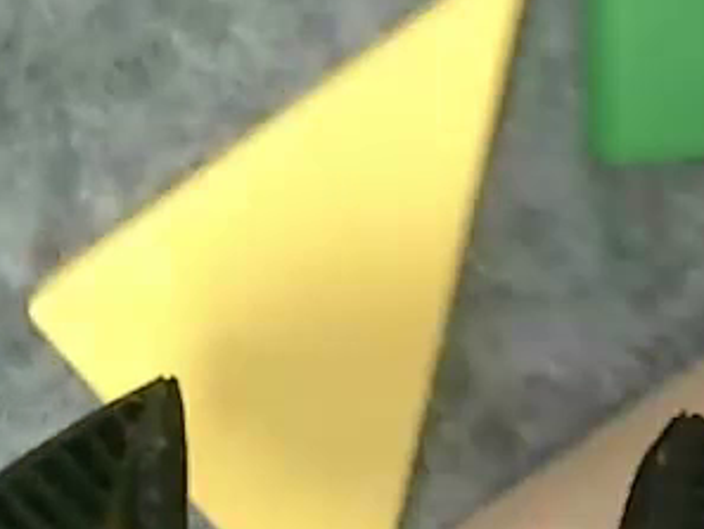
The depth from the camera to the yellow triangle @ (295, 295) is 14.7 cm.
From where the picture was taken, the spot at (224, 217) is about 14.2 cm away.
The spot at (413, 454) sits 16.0 cm from the camera.
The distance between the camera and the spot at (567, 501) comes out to 15.4 cm.
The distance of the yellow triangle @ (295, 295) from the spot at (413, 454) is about 3.2 cm.
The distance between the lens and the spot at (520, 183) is 14.7 cm.
